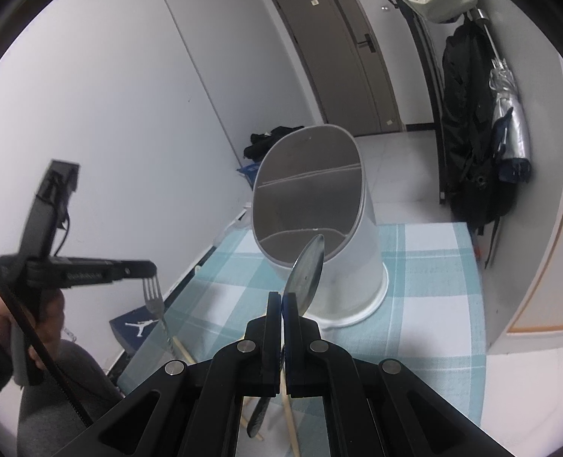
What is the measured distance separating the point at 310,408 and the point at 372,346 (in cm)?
8.5

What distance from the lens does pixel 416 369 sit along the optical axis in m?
0.153

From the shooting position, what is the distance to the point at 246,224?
3.804 ft

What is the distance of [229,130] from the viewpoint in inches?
52.98

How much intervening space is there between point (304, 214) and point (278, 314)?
0.138m

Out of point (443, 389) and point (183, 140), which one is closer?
point (443, 389)

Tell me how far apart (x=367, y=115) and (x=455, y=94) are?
2.160m

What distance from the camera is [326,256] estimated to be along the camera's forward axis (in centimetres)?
17.0

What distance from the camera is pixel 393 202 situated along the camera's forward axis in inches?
43.34

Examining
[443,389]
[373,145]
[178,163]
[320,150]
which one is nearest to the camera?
[443,389]

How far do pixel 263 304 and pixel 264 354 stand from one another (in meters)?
0.227

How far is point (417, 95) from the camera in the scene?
67.48 inches

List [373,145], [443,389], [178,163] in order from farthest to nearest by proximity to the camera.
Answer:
1. [373,145]
2. [178,163]
3. [443,389]

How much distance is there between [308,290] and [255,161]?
1.337 metres

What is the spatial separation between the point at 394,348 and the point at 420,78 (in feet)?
7.935

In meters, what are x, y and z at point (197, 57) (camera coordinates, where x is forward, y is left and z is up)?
(1.089, 0.520, 1.072)

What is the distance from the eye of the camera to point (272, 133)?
1342mm

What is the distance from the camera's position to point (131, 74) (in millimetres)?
768

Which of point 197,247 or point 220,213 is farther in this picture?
point 220,213

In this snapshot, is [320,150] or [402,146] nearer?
[320,150]

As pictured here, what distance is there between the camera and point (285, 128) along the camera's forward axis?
1.429 meters

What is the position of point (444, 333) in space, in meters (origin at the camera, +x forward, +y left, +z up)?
(0.165, -0.156, -0.099)

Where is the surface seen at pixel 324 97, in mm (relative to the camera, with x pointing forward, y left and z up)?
(2226, -459, 1435)
